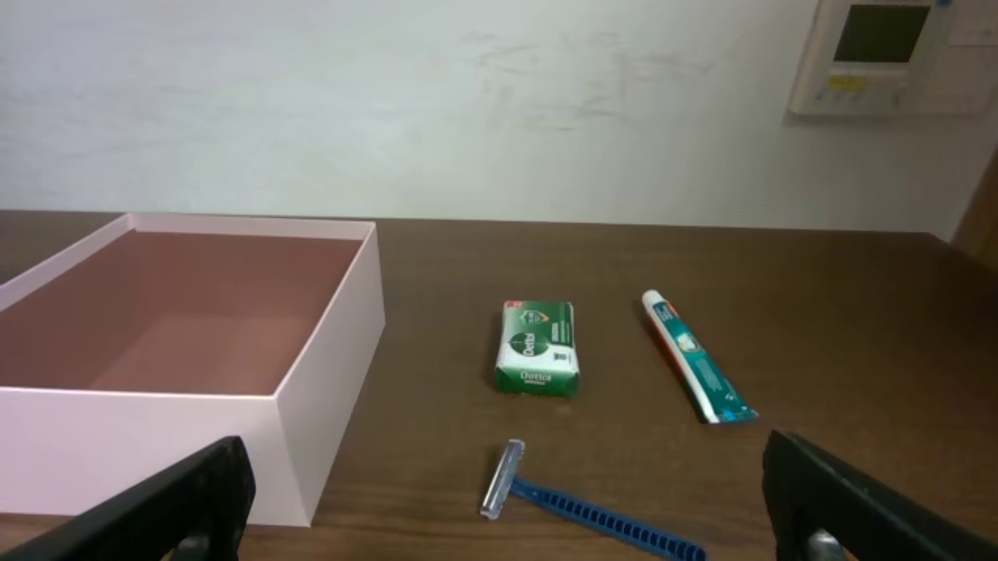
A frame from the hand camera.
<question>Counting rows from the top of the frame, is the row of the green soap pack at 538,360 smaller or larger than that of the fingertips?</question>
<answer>The row number is smaller for the green soap pack at 538,360.</answer>
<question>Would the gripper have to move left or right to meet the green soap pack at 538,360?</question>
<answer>I'd say right.</answer>
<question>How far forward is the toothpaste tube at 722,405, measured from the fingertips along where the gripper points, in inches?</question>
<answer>I'd say 8 in.</answer>
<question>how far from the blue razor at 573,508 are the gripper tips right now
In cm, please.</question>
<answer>The fingertips are 20 cm from the blue razor at 573,508.</answer>
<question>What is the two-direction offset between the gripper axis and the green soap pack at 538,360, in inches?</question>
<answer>The sideways and vertical offset from the gripper's axis to the green soap pack at 538,360 is 1 in right and 5 in down.</answer>
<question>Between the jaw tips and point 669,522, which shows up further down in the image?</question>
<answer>In the image, point 669,522 appears further down.</answer>
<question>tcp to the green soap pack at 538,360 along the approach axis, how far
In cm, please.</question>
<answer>22 cm.</answer>
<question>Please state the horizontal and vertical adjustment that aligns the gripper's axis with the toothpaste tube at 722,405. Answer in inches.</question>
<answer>In the gripper frame, pointing the fingers straight at the toothpaste tube at 722,405 calls for a shift of 6 in right and 6 in down.</answer>
